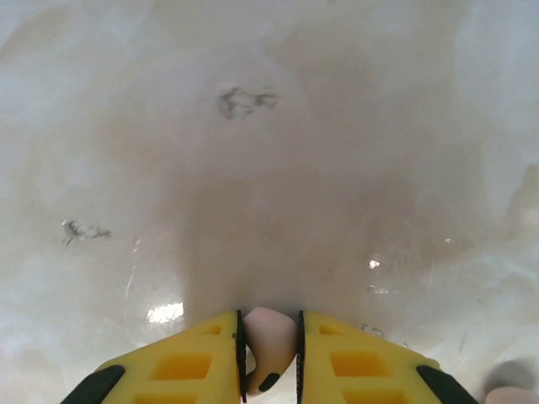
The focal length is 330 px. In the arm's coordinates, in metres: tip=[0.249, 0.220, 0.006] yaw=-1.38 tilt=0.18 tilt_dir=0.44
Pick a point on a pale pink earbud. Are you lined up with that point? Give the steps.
Pale pink earbud: at (268, 348)
Where the gripper would land: (271, 330)
Gap right in the image: about 0.000 m
Gap up in the image: about -0.001 m
Image right, in the arm's axes = (cos(yaw), sin(yaw)) = (cos(-1.38), sin(-1.38)) = (0.190, -0.982)
Image up, in the arm's axes = (-sin(yaw), cos(yaw)) = (0.982, 0.190)
Move = gap right * image right + gap up * image up = 0.000 * (0.190, -0.982) + (-0.001) * (0.982, 0.190) = (-0.001, 0.000) m
New position = tip + move = (0.249, 0.220) + (-0.001, 0.000) = (0.248, 0.220) m
Distance to move = sqrt((-0.001)^2 + 0.000^2) = 0.001 m
Lined up (within 0.02 m)? 0.001 < 0.02, so yes
